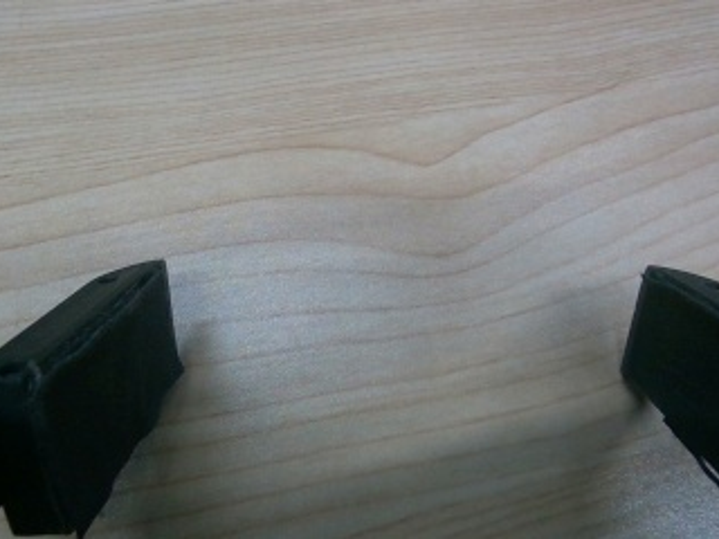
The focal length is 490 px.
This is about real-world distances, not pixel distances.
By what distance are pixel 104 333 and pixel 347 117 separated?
9.7 cm

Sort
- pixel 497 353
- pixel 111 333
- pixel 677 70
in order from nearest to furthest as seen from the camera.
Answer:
pixel 111 333
pixel 497 353
pixel 677 70

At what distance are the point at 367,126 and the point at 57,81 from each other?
9.0cm

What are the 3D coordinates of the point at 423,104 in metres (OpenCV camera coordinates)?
(0.019, -0.049, 0.146)

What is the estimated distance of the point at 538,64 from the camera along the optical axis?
154 millimetres

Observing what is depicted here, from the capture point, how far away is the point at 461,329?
12.5 centimetres

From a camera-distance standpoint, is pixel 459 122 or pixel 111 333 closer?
pixel 111 333

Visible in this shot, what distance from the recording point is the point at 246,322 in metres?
0.121

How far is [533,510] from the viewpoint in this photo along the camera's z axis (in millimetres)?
114

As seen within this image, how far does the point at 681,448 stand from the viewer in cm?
10.7

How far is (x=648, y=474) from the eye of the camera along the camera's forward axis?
0.118m

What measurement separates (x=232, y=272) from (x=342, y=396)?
4.2 centimetres

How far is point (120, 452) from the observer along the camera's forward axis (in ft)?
0.238

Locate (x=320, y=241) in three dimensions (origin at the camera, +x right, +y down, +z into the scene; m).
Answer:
(-0.010, -0.007, 0.127)

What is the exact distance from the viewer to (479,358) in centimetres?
12.3

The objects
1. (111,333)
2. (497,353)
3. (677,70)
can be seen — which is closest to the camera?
(111,333)

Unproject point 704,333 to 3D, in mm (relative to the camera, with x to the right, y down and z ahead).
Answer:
(59, 11, 83)

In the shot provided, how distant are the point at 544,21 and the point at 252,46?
0.313 feet

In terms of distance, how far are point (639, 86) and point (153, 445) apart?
0.169 metres

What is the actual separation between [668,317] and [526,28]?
0.365 feet

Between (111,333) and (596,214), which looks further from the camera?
(596,214)

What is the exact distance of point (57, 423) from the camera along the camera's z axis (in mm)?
58

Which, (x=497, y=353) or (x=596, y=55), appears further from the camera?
(x=596, y=55)
